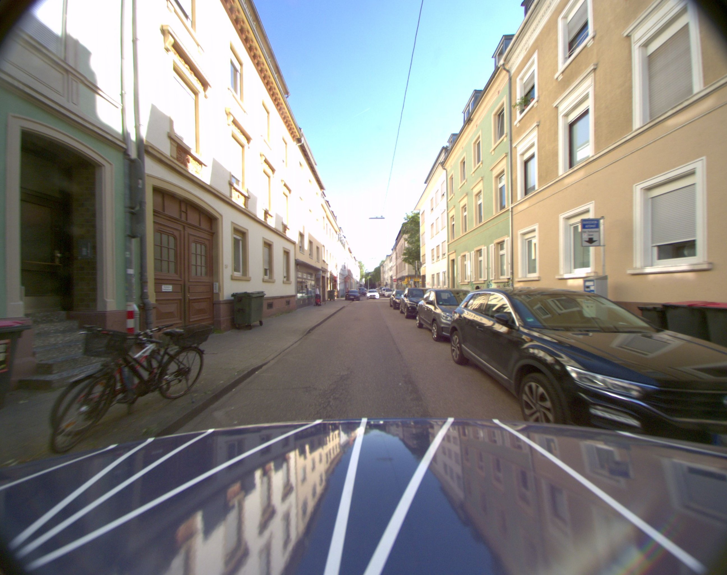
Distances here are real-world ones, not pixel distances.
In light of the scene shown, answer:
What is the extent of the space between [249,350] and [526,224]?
11.3 metres

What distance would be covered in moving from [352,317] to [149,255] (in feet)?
33.9

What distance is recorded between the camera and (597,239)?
21.9 ft

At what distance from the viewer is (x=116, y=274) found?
516cm

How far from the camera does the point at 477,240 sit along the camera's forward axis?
1536cm

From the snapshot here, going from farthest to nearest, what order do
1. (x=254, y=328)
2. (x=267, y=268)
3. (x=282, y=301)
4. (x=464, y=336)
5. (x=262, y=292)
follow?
1. (x=282, y=301)
2. (x=267, y=268)
3. (x=262, y=292)
4. (x=254, y=328)
5. (x=464, y=336)

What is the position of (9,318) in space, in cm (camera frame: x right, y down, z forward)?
(-504, 40, 363)

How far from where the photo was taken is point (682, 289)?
528 cm

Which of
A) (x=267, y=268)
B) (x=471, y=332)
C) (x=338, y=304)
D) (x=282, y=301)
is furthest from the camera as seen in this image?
(x=338, y=304)

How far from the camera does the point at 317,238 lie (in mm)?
24316

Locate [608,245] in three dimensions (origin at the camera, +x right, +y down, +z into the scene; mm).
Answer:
(6518, -1191, 6833)

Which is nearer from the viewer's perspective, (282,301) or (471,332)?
(471,332)

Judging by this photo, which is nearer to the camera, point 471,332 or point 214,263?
point 471,332

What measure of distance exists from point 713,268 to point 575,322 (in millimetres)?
3573

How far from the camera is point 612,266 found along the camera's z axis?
6772 mm

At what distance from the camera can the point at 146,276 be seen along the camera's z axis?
5760 millimetres

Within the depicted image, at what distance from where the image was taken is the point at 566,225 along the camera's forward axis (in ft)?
27.7

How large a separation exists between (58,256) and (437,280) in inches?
950

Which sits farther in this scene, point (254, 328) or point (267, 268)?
point (267, 268)

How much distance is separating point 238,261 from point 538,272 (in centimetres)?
1183

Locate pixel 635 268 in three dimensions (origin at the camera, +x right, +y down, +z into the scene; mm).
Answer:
(6548, -528, 6166)

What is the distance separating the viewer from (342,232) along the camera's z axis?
43904 mm

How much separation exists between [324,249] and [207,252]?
68.0 ft
